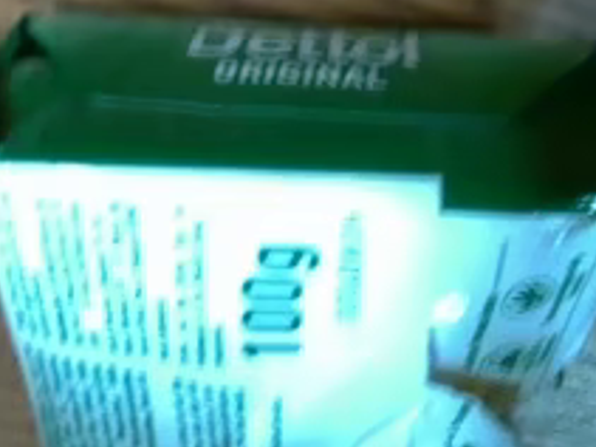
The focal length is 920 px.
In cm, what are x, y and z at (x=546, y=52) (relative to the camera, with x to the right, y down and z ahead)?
(2.3, -1.6, 8.4)

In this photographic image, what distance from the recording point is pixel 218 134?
72 mm

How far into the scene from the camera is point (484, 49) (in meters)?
0.083

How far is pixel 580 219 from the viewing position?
0.071 metres

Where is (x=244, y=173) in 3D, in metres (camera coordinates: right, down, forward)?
(-0.004, -0.004, 0.070)

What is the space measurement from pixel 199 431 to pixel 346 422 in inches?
0.52

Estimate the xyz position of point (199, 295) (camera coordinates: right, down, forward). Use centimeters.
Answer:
(-0.8, 0.6, 7.5)

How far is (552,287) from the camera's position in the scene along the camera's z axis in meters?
0.075

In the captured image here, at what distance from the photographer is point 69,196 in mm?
71

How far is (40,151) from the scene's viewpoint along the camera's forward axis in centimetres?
7.1

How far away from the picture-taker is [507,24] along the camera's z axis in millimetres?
95

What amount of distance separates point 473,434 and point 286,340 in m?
0.020

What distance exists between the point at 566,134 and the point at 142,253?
0.036 m

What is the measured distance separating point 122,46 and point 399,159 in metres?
0.028

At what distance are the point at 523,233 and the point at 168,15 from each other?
4.4cm

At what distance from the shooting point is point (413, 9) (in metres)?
0.094

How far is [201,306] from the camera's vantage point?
0.075m

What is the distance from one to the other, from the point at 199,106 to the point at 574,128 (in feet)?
0.101
